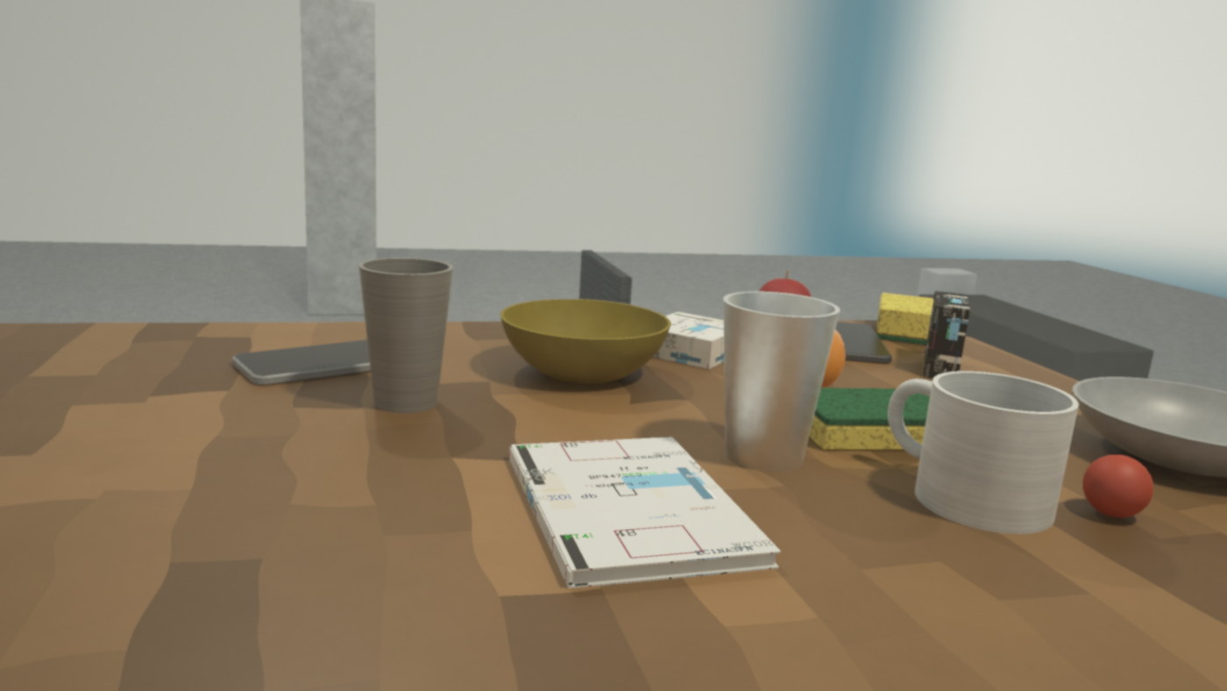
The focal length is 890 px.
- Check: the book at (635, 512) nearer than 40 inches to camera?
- Yes
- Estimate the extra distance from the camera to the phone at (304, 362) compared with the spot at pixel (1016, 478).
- 8.9 inches
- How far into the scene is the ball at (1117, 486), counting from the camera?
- 21.9 inches
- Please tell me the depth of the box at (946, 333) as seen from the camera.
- 33.5 inches
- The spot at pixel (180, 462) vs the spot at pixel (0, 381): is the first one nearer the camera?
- Yes
